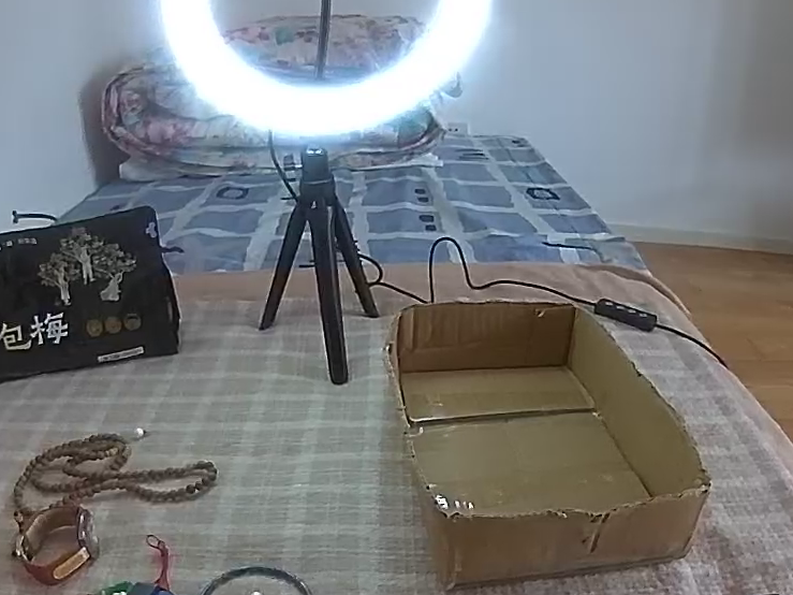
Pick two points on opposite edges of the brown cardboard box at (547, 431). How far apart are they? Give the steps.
Physical span ≈ 19.5 cm
Endpoints: (406, 450), (678, 415)
Span in pixels = sqrt((678 - 406)^2 + (450 - 415)^2) = 274 px
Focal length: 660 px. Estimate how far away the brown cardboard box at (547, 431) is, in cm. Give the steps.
Distance from the camera = focal length * physical span / span in pixels = 660 * 19.5 / 274 = 47.0 cm
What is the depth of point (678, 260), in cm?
187.0
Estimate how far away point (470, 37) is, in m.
0.486
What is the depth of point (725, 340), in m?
1.420
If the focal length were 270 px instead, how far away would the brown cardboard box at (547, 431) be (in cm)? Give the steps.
Distance from the camera = focal length * physical span / span in pixels = 270 * 19.5 / 274 = 19.2 cm
